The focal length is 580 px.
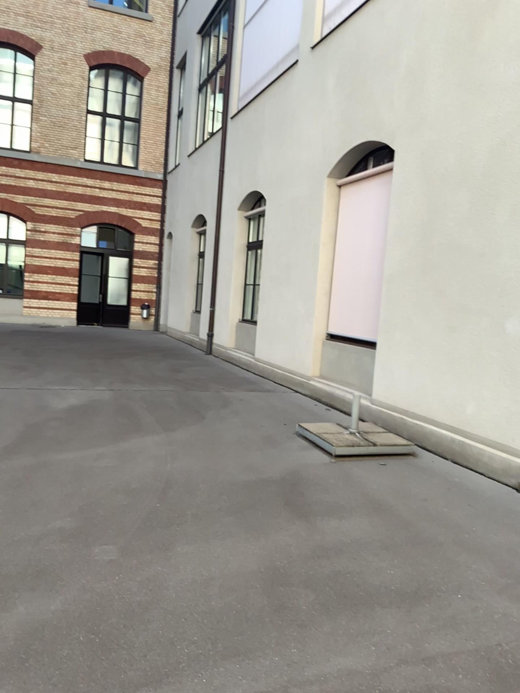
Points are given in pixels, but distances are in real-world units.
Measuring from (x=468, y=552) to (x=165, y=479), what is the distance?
2149 millimetres

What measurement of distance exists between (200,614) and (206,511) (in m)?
1.21

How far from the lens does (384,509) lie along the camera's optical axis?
4.02 meters

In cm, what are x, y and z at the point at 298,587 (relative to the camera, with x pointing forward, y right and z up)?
(285, 18, -119)

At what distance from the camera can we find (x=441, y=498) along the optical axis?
432 centimetres

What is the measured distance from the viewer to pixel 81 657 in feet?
7.31

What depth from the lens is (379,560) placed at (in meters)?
3.21

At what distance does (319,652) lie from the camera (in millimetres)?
2346

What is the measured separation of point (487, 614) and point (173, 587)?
148 centimetres

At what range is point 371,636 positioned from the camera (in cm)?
248

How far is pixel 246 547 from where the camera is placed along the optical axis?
3275mm

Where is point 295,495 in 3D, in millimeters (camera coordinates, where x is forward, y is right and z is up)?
(4164, 244, -1081)

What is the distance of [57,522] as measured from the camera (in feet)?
11.4

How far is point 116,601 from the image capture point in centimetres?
263

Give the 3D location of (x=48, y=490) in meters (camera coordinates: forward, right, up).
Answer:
(3.97, -1.45, -0.99)
